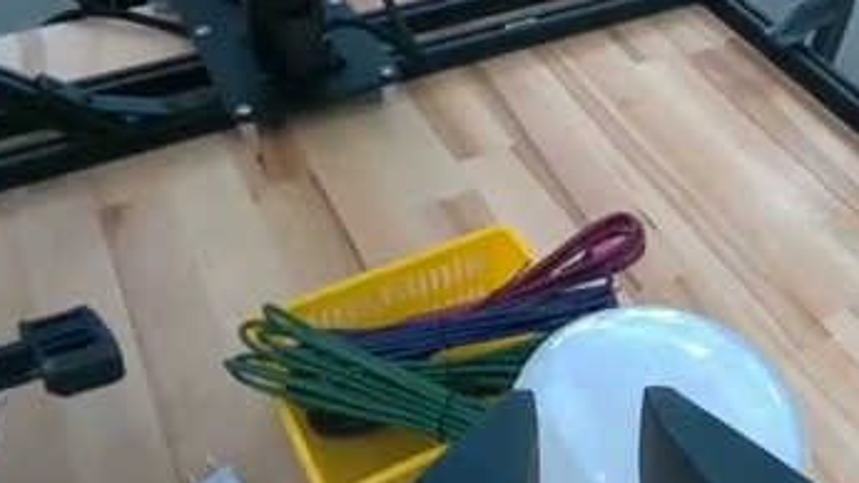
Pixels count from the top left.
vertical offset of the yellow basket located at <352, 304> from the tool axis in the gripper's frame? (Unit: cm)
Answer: Down: 10.6 centimetres.
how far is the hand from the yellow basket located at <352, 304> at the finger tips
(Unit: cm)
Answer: About 33.5 centimetres.
